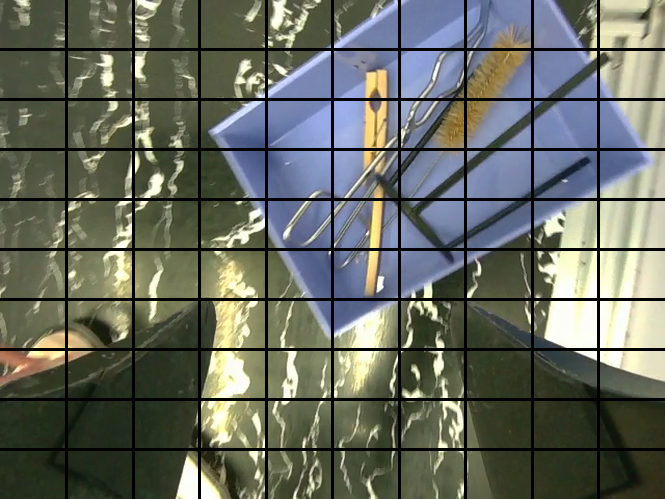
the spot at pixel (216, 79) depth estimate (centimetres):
36
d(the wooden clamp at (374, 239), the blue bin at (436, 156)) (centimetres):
8
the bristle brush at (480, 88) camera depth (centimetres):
29
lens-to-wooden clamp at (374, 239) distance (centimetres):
32
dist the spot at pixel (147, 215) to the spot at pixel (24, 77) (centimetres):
19
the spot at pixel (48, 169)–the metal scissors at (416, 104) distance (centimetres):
36
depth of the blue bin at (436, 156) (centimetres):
32
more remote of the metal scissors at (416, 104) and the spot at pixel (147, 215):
spot at pixel (147, 215)
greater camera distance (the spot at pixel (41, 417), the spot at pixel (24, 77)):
spot at pixel (24, 77)
